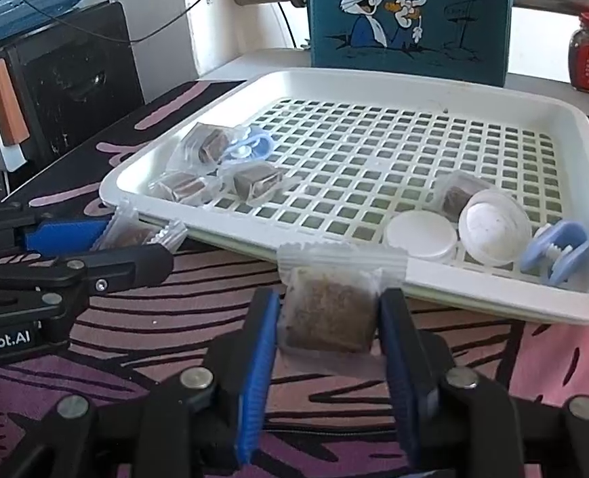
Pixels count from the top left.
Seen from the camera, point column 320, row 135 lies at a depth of 13 inches.
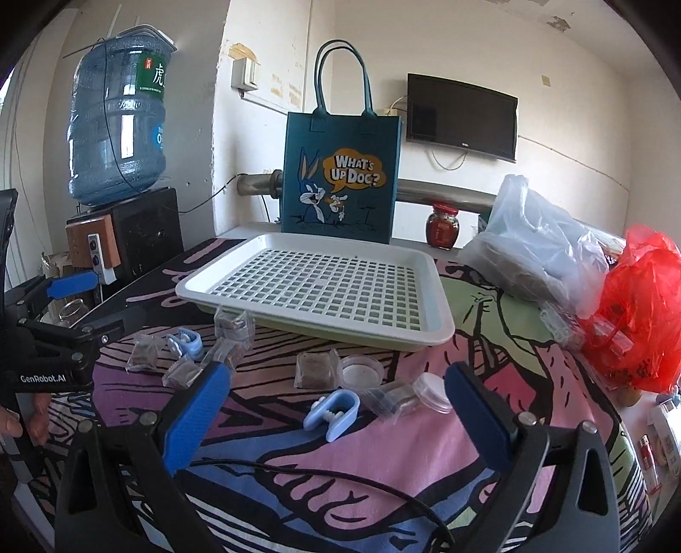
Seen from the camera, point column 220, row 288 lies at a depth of 13 inches.
